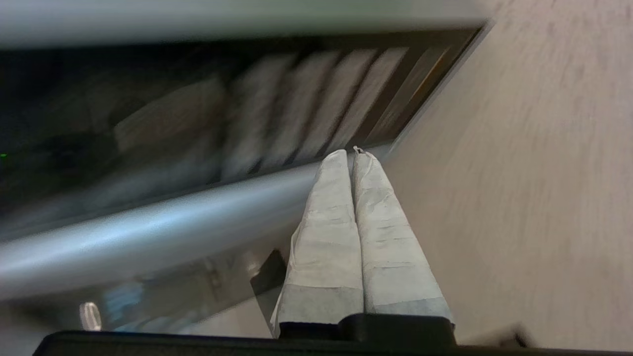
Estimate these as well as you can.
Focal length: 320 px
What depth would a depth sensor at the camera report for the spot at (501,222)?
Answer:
~218 millimetres.
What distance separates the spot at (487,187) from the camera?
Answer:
~220 millimetres.
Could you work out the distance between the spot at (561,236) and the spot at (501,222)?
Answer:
~35 millimetres.
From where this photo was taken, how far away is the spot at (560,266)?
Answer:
~195 millimetres.
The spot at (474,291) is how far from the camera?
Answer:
~251 millimetres.
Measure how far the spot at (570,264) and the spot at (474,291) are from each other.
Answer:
~77 millimetres.
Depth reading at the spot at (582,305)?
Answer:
~191 millimetres.
